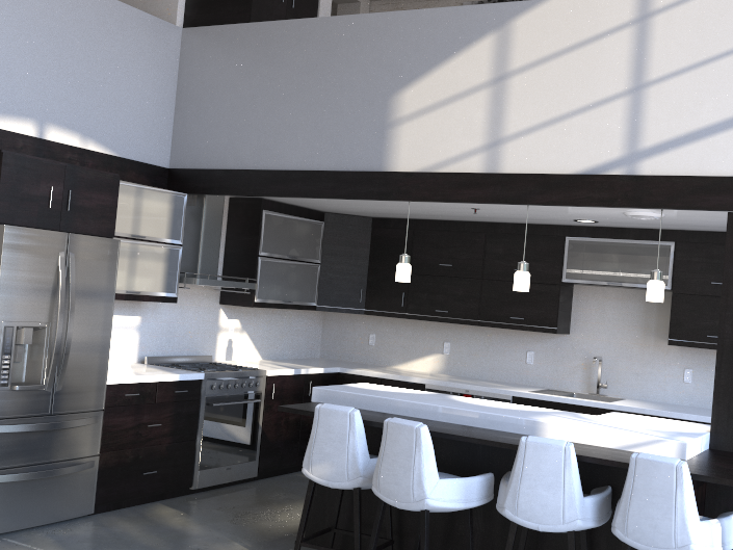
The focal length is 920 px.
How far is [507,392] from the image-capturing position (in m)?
7.43

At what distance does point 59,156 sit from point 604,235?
13.7ft

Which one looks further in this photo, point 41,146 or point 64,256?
point 41,146

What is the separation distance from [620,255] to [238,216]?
3.18 m

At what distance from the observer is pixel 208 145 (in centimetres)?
706

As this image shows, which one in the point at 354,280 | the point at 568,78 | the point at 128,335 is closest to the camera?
the point at 568,78

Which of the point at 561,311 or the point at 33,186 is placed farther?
the point at 561,311

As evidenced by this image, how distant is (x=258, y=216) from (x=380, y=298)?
1471mm

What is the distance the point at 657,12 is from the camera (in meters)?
5.34

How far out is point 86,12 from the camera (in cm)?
649

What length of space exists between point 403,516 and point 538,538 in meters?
0.83

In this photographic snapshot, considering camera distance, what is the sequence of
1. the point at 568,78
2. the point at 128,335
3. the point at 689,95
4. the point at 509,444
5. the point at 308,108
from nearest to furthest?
1. the point at 509,444
2. the point at 689,95
3. the point at 568,78
4. the point at 308,108
5. the point at 128,335

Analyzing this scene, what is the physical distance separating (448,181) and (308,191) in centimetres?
110

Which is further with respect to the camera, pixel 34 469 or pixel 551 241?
pixel 551 241

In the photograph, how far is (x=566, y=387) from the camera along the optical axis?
7864 mm

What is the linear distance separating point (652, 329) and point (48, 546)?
15.9 ft

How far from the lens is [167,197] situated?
6780 mm

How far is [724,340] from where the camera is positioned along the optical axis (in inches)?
197

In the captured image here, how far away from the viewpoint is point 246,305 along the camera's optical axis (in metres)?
7.72

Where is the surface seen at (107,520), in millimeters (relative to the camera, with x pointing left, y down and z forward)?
(1623, 1543, 5906)

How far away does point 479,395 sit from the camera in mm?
7530

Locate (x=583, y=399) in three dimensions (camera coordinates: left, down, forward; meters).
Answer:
(-1.70, 0.98, 7.12)

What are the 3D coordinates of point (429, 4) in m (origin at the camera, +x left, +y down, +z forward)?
(-0.64, -2.72, 9.27)
